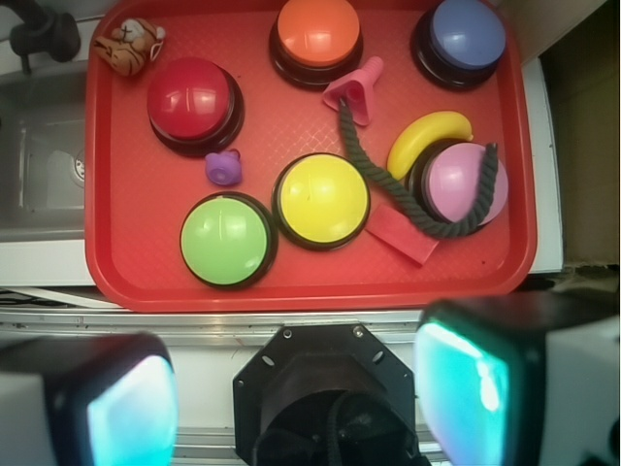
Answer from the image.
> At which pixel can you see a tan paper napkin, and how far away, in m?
This photo doesn't show any tan paper napkin.
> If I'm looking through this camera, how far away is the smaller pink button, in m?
Approx. 0.260 metres.
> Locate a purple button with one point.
(462, 38)
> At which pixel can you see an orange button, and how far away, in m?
(317, 36), 0.261 metres
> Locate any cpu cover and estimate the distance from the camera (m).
I can't find the cpu cover in this picture.
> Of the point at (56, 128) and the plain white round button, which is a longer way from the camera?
I can't see the plain white round button here.
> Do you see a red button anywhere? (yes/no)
Yes.
